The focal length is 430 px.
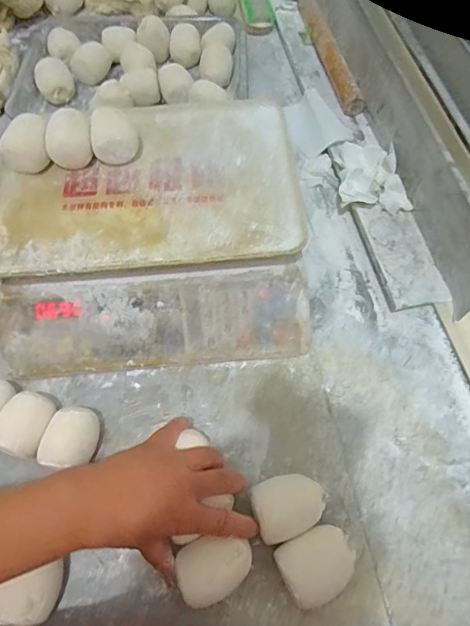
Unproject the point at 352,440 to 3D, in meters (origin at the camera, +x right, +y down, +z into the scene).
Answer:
(0.123, 0.133, 0.450)

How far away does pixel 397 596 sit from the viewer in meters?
0.39

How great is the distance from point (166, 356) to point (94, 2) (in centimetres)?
72.5

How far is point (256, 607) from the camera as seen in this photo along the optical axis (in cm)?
38.1

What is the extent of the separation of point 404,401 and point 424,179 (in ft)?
0.94

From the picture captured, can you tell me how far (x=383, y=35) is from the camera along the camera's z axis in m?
0.58

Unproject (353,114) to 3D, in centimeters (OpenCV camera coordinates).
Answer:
(18.3, -30.7, 66.6)

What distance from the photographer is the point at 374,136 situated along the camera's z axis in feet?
2.13

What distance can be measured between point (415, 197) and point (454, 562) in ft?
1.40

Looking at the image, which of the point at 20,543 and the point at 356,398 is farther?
the point at 356,398

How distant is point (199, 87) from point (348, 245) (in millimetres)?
327

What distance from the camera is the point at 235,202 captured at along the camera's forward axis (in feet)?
1.53

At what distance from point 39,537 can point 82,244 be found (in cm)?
27.2

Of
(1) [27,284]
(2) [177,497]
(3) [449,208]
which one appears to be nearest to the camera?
(2) [177,497]

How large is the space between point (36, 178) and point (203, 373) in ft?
0.95

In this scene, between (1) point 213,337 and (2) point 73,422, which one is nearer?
(2) point 73,422

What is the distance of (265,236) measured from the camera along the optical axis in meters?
0.45

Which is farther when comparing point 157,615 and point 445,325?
point 445,325

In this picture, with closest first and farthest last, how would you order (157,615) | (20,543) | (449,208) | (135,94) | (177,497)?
(20,543) < (177,497) < (157,615) < (449,208) < (135,94)

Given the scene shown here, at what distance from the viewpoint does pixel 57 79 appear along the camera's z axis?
659 mm

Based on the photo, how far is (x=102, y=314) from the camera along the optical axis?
0.45 metres

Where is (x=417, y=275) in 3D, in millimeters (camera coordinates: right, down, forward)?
(225, -46, 531)

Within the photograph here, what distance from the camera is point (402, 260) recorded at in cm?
54.1
